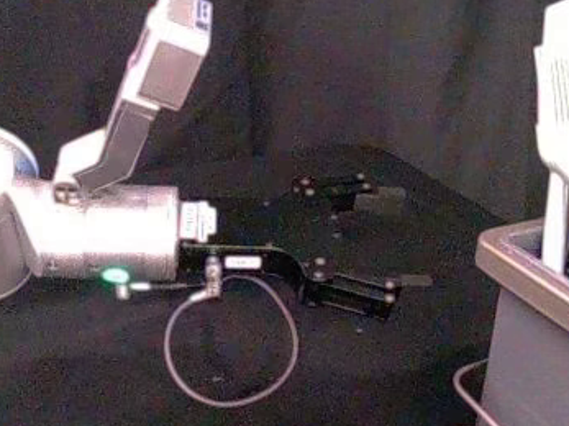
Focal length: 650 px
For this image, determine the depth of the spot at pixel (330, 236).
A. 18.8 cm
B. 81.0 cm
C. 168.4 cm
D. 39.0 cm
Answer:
D
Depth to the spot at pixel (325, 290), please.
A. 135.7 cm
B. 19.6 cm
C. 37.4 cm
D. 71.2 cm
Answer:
C
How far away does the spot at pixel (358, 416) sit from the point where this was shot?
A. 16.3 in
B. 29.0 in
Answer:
A
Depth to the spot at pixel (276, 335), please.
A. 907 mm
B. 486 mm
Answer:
B
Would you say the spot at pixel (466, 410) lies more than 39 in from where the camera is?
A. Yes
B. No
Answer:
B
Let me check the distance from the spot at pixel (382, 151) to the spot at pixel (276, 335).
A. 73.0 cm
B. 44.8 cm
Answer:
B
